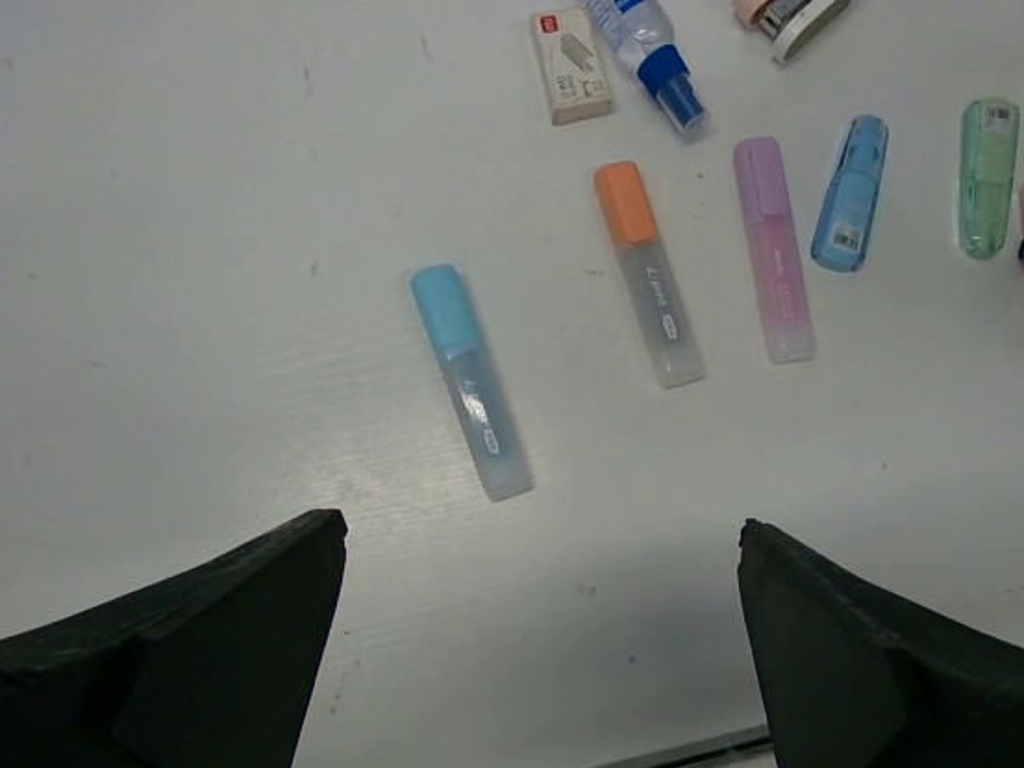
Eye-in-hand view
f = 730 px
Width-wise, the blue marker at (849, 211) comes in at 2.4 centimetres.
The estimated depth of the orange marker at (667, 332) from the camera is 36.0 centimetres.
Seen from the camera, the eraser at (563, 37) lies at a depth of 36.9 centimetres.
The estimated distance from the blue marker at (849, 211) to the eraser at (563, 37) is 17.1 centimetres.
